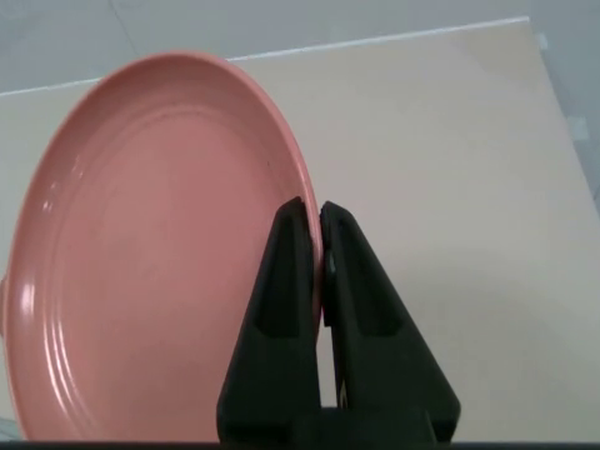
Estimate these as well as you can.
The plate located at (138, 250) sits 6.4 in from the camera.
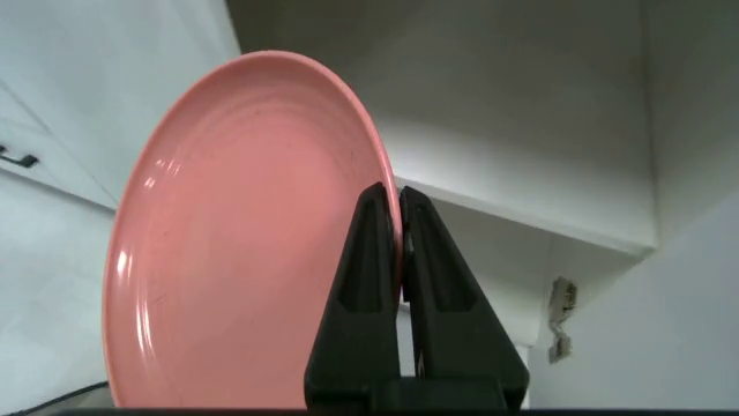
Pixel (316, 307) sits 5.8 in from the camera.
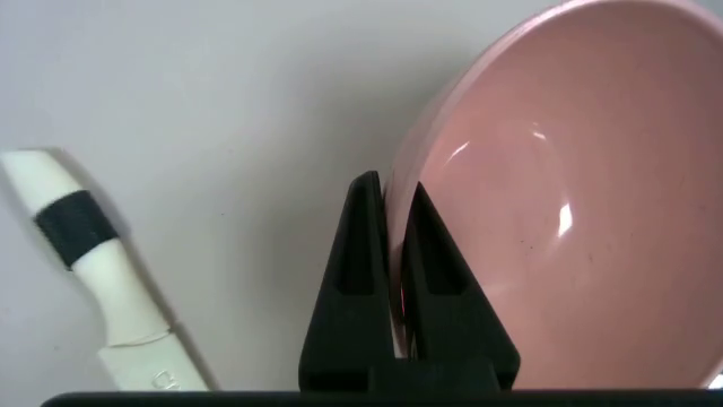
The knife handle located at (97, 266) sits 6.6 in from the camera.
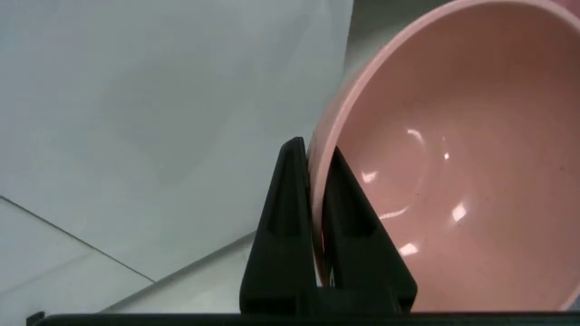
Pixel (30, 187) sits 11.7 in from the camera.
